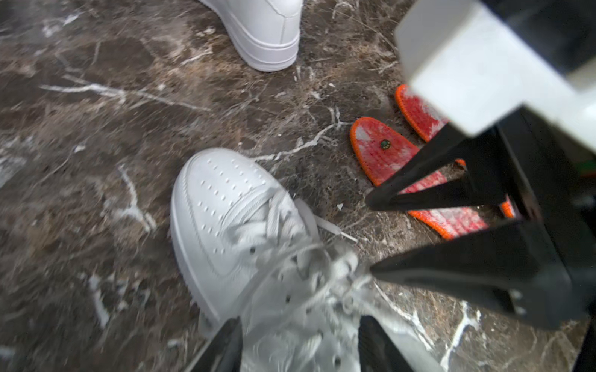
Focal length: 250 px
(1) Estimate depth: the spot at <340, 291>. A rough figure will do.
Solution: 0.14 m.
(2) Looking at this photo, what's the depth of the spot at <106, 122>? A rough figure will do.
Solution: 0.26 m.
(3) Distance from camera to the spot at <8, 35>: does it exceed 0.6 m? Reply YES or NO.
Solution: NO.
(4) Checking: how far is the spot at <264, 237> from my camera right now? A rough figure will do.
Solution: 0.17 m.
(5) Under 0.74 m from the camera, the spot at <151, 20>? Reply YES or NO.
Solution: YES.
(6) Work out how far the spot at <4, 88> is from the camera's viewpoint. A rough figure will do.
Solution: 0.25 m.
